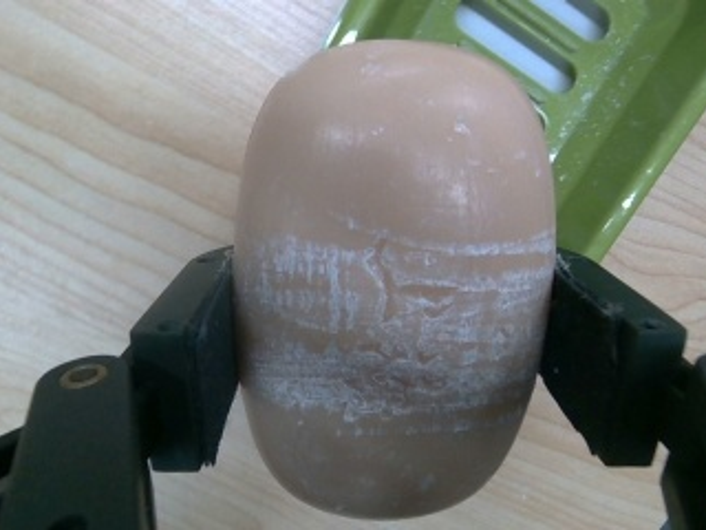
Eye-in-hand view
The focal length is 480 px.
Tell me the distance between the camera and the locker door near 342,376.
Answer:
not in the image
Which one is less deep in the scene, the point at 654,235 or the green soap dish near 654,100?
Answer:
the green soap dish near 654,100
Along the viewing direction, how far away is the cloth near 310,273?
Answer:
not in the image
